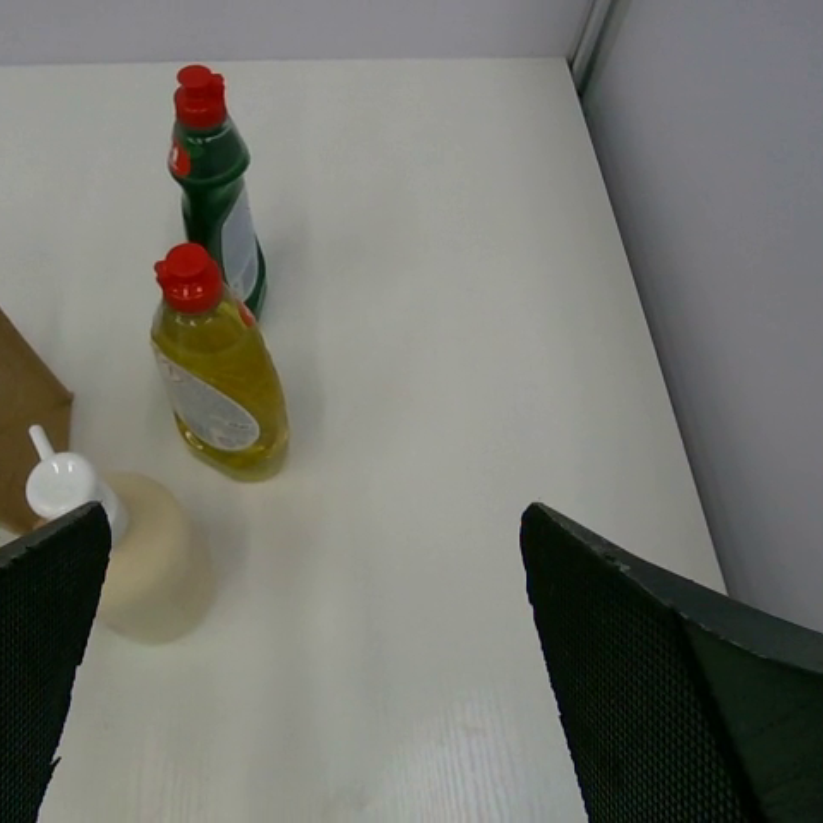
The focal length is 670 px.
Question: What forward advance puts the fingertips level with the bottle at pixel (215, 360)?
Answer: 176 millimeters

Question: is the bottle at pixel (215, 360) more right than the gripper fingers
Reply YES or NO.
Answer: NO

